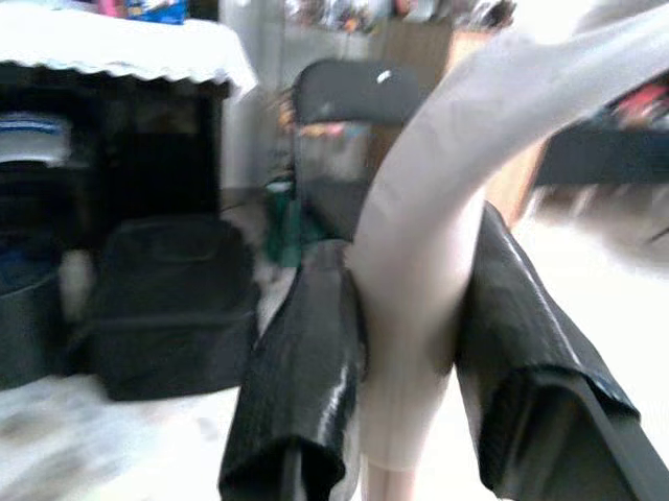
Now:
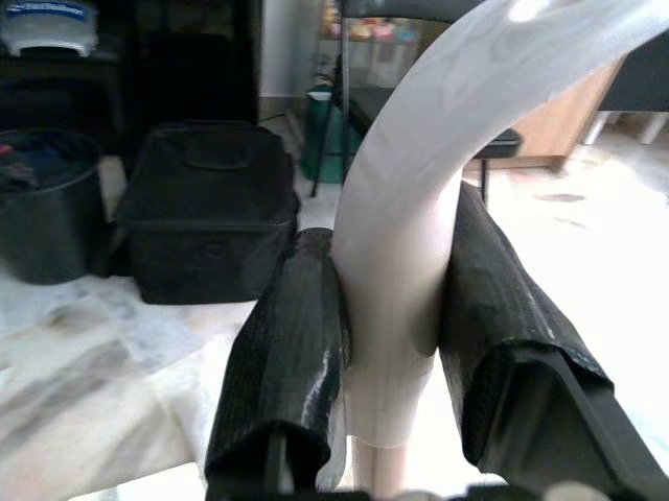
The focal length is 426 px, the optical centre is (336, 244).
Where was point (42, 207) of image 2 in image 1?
[3, 311]
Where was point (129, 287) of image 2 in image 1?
[90, 387]
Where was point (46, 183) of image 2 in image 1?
[11, 286]
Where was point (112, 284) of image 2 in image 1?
[71, 385]
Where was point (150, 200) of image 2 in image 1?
[115, 298]
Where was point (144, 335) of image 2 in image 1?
[105, 437]
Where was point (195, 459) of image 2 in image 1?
out of view
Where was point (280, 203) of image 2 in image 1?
[242, 293]
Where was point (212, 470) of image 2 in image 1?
on the gripper
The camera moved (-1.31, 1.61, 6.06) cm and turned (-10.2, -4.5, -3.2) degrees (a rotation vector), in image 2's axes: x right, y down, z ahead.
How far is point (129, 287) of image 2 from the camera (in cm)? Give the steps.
Match in image 1: (90, 387)
Lens distortion: small
With the camera's turn undone = (90, 387) rotated by (10.2, 4.5, 3.2) degrees = (136, 291)
Shift in x = 136 - 129 = 7 px, too small to triangulate
Depth ~ 98.5 cm
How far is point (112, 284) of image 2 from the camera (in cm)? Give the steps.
Match in image 1: (71, 385)
Lens distortion: small
With the camera's turn undone = (71, 385) rotated by (10.2, 4.5, 3.2) degrees = (119, 288)
Shift in x = 119 - 112 = 7 px, too small to triangulate
Depth ~ 98.6 cm
